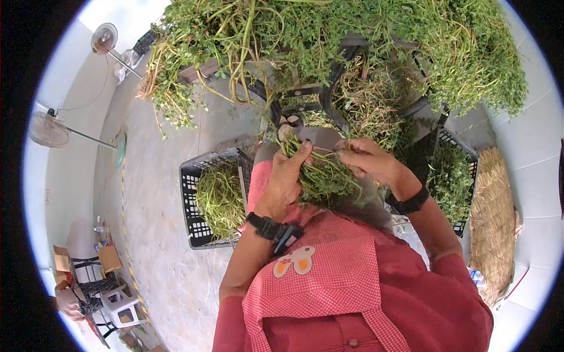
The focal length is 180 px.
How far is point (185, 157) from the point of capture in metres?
1.14

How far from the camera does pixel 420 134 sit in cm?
99.2

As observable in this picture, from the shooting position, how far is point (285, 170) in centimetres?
30.9

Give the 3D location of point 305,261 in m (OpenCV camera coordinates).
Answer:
(0.010, 0.115, 0.235)

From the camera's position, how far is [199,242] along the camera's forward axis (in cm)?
76.8

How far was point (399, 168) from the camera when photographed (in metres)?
0.27

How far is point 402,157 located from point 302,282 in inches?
38.45

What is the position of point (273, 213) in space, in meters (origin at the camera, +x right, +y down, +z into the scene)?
(-0.044, 0.059, 0.314)

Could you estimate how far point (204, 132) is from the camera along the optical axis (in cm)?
117.2

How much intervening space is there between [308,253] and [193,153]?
1.20 metres

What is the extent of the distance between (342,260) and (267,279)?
108mm

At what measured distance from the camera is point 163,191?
3.781 ft

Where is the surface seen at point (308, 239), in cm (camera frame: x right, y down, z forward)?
(1.8, 10.9, 31.5)

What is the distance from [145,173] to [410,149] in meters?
2.16

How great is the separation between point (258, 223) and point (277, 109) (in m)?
0.53

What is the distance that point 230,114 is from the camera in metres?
1.16

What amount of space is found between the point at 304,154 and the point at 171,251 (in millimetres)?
1292

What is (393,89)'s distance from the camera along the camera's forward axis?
899 millimetres
